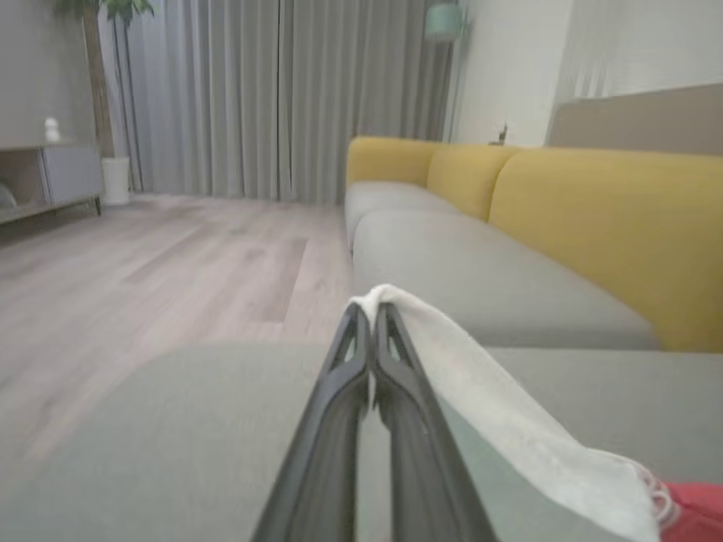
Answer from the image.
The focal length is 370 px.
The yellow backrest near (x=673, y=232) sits 0.743 m from the camera.
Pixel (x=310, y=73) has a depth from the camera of 3.414 m.
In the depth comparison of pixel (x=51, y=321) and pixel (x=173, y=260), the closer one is pixel (x=51, y=321).
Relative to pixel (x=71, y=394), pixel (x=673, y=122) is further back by 0.215 m.
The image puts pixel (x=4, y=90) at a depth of 2.103 m.
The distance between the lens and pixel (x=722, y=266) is 0.641 m.
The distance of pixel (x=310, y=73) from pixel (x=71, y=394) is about 3.300 m.
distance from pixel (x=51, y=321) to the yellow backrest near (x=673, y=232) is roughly 1.762 m
